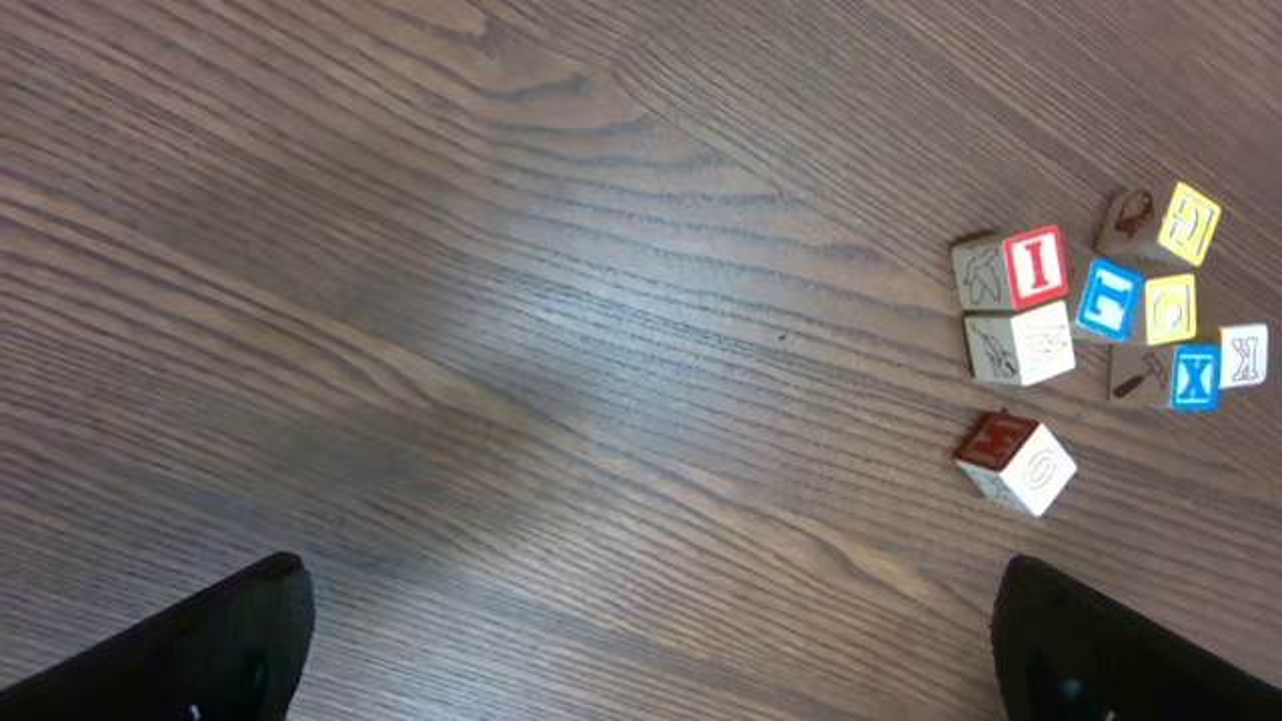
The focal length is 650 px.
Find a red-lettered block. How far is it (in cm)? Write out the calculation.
Position in the image: (1012, 457)
Opposite edges: (989, 495), (1045, 424)
Span in pixels = √((1045 - 989)² + (495 - 424)²) = 90 px
Actual span ≈ 3.9 cm
Distance = focal length · actual span / span in pixels = 650 · 3.9 / 90 = 28.2 cm
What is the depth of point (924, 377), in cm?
29.6
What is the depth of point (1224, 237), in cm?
34.2
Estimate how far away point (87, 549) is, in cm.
21.2
